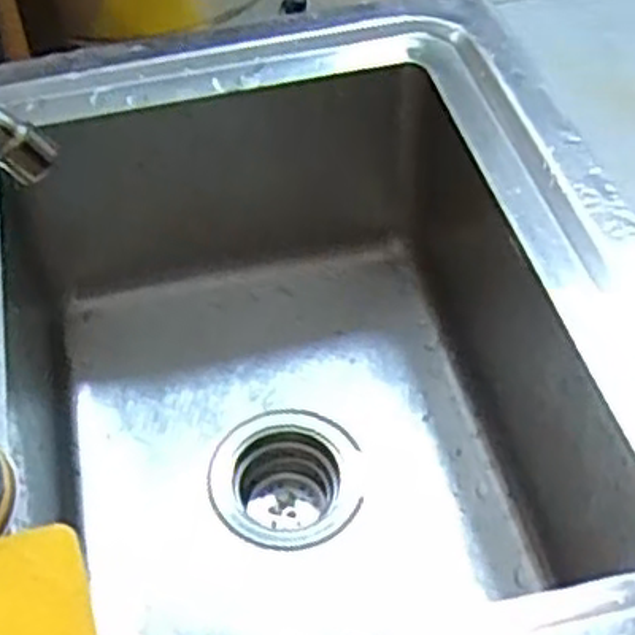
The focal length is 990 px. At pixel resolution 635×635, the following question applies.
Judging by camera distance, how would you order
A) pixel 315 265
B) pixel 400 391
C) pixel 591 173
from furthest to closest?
1. pixel 315 265
2. pixel 400 391
3. pixel 591 173

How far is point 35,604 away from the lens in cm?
43.1

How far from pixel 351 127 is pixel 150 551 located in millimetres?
342

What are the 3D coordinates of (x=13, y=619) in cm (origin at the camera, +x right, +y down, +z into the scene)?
(-13.1, 13.0, 42.5)

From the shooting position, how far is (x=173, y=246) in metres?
0.805

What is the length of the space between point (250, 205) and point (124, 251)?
108mm

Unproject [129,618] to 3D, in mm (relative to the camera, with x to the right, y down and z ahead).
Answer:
(-123, 196, 649)

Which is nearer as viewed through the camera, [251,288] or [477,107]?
[477,107]

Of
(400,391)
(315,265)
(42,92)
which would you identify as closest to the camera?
(42,92)

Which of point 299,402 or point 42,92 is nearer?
point 42,92

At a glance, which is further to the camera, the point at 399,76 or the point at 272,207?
the point at 272,207

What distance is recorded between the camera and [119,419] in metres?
0.746

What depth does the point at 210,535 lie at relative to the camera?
2.271ft

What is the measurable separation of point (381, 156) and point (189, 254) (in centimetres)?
17.7

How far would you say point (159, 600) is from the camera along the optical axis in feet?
2.158

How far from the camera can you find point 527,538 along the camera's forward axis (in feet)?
2.214

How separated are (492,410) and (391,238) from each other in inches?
7.26

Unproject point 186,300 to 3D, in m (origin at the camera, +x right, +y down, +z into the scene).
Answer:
(-0.109, -0.014, 0.821)

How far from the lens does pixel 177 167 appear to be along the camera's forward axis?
756 mm

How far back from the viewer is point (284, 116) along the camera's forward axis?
2.389ft

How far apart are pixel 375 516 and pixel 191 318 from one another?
0.763ft

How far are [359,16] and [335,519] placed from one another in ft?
1.202

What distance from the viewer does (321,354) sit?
788 mm
